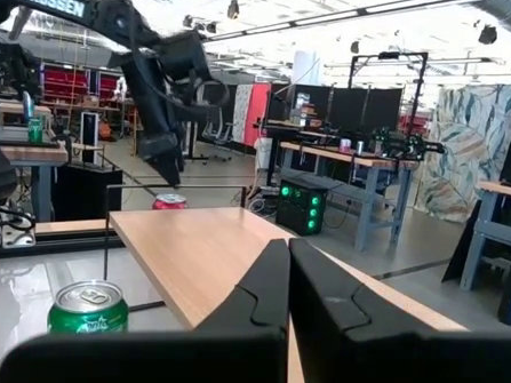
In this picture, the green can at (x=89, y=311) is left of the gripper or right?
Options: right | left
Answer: left
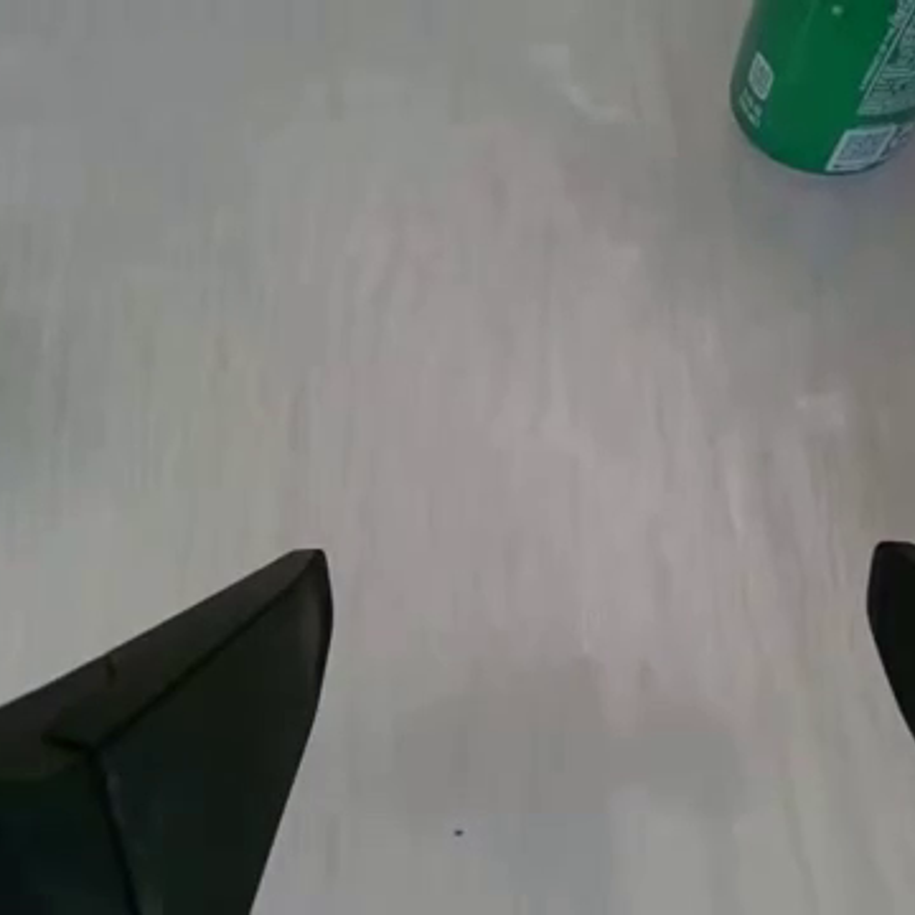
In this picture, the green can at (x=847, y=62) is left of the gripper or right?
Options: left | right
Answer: right
